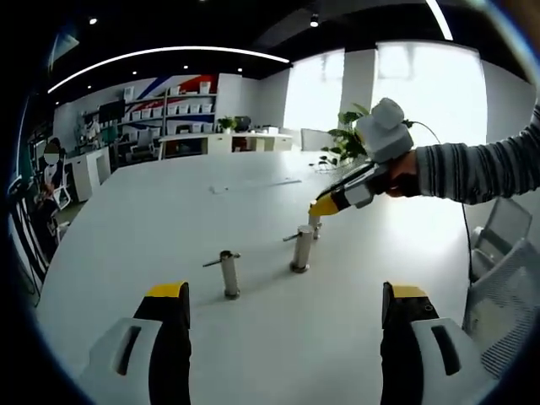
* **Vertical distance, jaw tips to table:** 76 millimeters
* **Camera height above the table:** 178 millimeters
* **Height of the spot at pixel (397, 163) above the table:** 159 millimeters
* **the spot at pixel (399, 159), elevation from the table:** 165 millimeters
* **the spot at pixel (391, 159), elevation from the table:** 162 millimeters
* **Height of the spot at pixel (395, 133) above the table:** 196 millimeters
